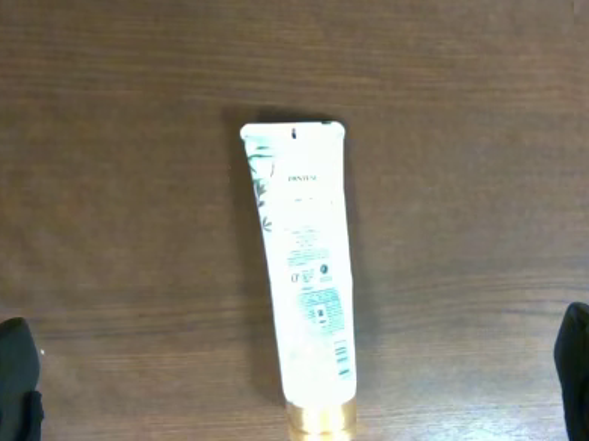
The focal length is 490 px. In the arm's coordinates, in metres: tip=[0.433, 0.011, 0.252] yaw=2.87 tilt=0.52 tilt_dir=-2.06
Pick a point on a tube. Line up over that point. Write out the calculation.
Tube: pixel (295, 151)
Where the gripper would land: (238, 235)
Gap right in the picture ~ 0.037 m
Gap up in the picture ~ 0.059 m
Picture right, in the arm's axes = (cos(yaw), sin(yaw)) = (cos(2.87), sin(2.87)) = (-0.963, 0.268)
Picture up, in the arm's axes = (-sin(yaw), cos(yaw)) = (-0.268, -0.963)
Move = gap right * picture right + gap up * picture up = 0.037 * (-0.963, 0.268) + 0.059 * (-0.268, -0.963) = (-0.051, -0.047) m
Goal = tip + move = (0.433, 0.011) + (-0.051, -0.047) = (0.382, -0.036) m
Distance to move = sqrt((-0.051)**2 + (-0.047)**2) = 0.069 m
Lined up before moving (within 0.02 m)? 0.069 >= 0.02, so no
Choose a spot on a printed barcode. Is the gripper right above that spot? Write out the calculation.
Printed barcode: pixel (342, 357)
Where the gripper would land: (238, 235)
Gap right in the picture ~ 0.067 m
Gap up in the picture ~ -0.076 m
Picture right, in the arm's axes = (cos(yaw), sin(yaw)) = (cos(2.87), sin(2.87)) = (-0.963, 0.268)
Picture up, in the arm's axes = (-sin(yaw), cos(yaw)) = (-0.268, -0.963)
Move = gap right * picture right + gap up * picture up = 0.067 * (-0.963, 0.268) + (-0.076) * (-0.268, -0.963) = (-0.044, 0.091) m
Goal = tip + move = (0.433, 0.011) + (-0.044, 0.091) = (0.389, 0.102) m
Distance to move = sqrt((-0.044)**2 + 0.091**2) = 0.101 m
Lined up (within 0.02 m)? 0.101 >= 0.02, so no
